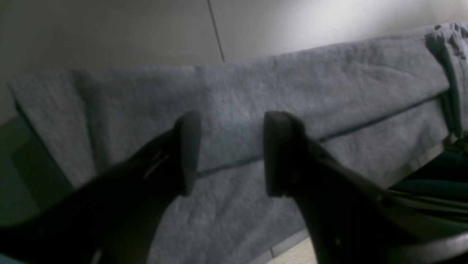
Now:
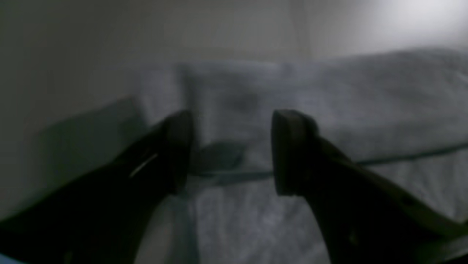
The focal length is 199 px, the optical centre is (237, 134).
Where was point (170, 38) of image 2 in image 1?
[67, 44]
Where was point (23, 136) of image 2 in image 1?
out of view
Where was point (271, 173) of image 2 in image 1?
[201, 174]
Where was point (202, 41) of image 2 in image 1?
[108, 47]
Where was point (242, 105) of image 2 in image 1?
[158, 110]
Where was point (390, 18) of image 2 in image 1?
[296, 19]
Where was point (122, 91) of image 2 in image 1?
[12, 108]
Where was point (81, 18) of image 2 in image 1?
out of view
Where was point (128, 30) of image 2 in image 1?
[12, 37]
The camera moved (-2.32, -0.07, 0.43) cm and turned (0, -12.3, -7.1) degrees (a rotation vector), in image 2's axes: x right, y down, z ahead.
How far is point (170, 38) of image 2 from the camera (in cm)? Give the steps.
Match in image 1: (67, 44)
Lens distortion: small
Corrected for the turn = (67, 44) rotated by (0, 12.3, 7.1) degrees = (140, 41)
Parallax in x = 140 - 170 = -30 px
Pixels from centre = 140 - 237 = -97 px
Depth = (focal length * move right - pixels from centre * move ahead) / parallax = (199 * (-2.32) - (-97) * 0.43) / (-30) = (-461.68 - (-41.71)) / (-30) = -419.97 / (-30) = 14.0 cm
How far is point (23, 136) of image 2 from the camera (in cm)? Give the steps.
Match in image 1: out of view, so can't triangulate
Depth by eye ≈ 12.0 cm
